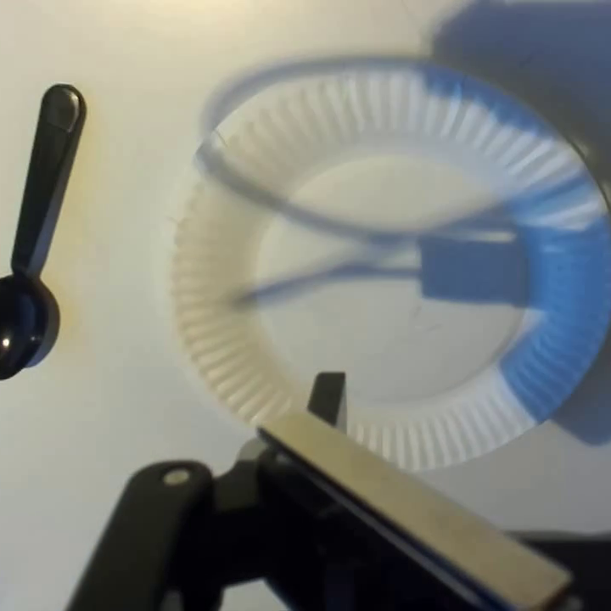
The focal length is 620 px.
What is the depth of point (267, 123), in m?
0.276
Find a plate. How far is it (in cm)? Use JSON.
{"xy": [396, 249], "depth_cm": 31.1}
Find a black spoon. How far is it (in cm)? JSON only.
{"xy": [15, 311], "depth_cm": 31.5}
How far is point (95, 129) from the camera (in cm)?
28.1
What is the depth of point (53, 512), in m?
0.382
